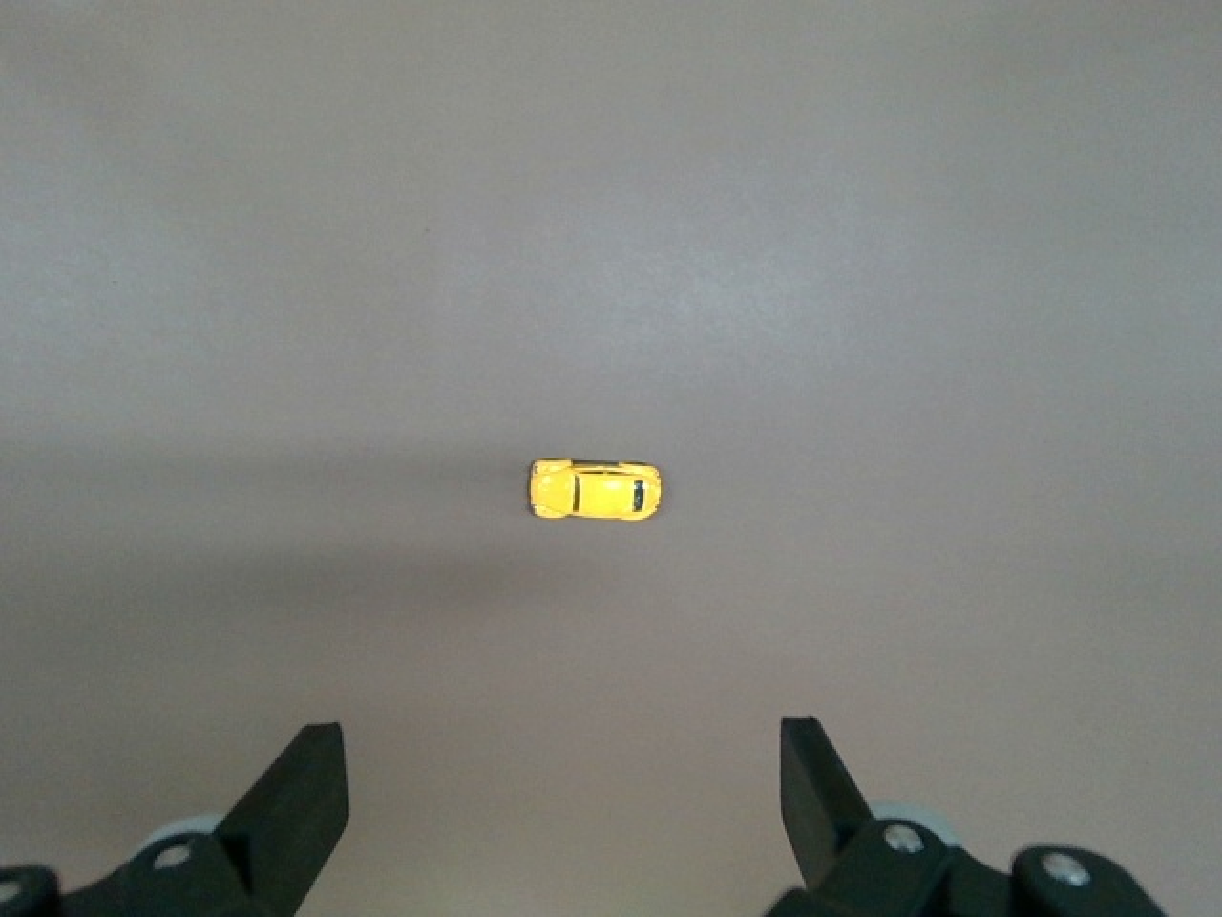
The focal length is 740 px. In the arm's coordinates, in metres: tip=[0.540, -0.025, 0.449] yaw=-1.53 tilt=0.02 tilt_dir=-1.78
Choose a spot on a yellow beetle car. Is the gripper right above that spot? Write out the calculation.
Yellow beetle car: pixel (621, 491)
Spot straight below the gripper: (584, 470)
Gap right in the picture ≈ 0.029 m
Gap up in the picture ≈ -0.017 m
Picture right, in the arm's axes = (cos(yaw), sin(yaw)) = (cos(-1.53), sin(-1.53)) = (0.041, -0.999)
Picture up, in the arm's axes = (-sin(yaw), cos(yaw)) = (0.999, 0.041)
Move = gap right × picture right + gap up × picture up = 0.029 × (0.041, -0.999) + (-0.017) × (0.999, 0.041) = (-0.016, -0.030) m
New position = tip + move = (0.540, -0.025) + (-0.016, -0.030) = (0.524, -0.055) m
Length of the move = √((-0.016)² + (-0.030)²) = 0.034 m
Lined up (within 0.02 m)? 0.034 ≥ 0.02, so no
